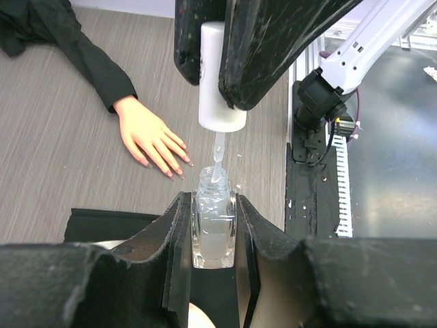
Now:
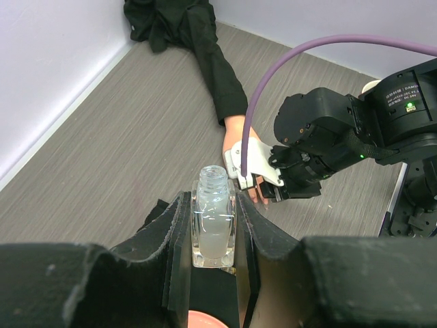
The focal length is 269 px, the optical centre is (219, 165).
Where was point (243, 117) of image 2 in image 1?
[133, 98]
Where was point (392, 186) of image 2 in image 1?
[285, 120]
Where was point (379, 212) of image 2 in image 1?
[281, 146]
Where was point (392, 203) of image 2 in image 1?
[289, 134]
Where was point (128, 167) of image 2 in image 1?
[25, 189]
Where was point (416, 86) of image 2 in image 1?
moved
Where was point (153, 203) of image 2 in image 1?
[67, 215]
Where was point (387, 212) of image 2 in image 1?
[287, 143]
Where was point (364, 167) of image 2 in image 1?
[258, 110]
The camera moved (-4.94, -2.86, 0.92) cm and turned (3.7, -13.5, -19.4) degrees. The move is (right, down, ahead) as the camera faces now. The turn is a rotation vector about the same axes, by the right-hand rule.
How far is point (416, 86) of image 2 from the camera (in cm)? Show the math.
Match in image 1: it moved, so can't triangulate
Depth ≈ 24.8 cm
